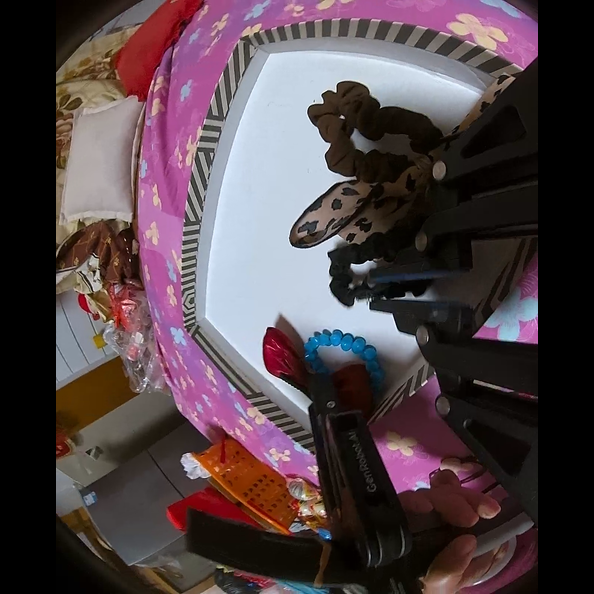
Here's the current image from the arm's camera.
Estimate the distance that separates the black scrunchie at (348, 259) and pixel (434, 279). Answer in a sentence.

Pixel (434, 279) lies at a distance from the black scrunchie at (348, 259) of about 5.2 cm.

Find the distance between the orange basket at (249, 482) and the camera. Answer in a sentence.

Along the camera's viewing axis, the orange basket at (249, 482) is 37.3 cm out.

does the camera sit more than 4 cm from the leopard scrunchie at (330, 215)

yes

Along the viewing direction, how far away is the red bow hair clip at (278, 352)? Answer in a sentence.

Along the camera's viewing axis, the red bow hair clip at (278, 352) is 17.9 cm out.

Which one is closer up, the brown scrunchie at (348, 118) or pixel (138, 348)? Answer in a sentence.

Comparing the brown scrunchie at (348, 118) with pixel (138, 348), the nearer to the camera is the brown scrunchie at (348, 118).

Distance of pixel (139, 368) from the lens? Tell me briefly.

The image puts pixel (139, 368) at a depth of 61.4 cm.

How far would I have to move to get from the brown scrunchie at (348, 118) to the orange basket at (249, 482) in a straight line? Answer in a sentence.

The vector from the brown scrunchie at (348, 118) to the orange basket at (249, 482) has a length of 61.6 cm.

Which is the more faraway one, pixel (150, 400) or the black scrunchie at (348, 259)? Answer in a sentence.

Of pixel (150, 400) and the black scrunchie at (348, 259), the one with the larger depth is pixel (150, 400).

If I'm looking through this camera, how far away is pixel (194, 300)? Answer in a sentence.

Relative to the camera, pixel (194, 300) sits at a depth of 24.7 cm.

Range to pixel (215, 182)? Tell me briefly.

Measured from the camera, pixel (215, 182) is 17.7 cm away.

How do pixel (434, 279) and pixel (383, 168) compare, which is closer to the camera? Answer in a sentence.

From the camera's viewpoint, the closer of pixel (434, 279) and pixel (383, 168) is pixel (383, 168).

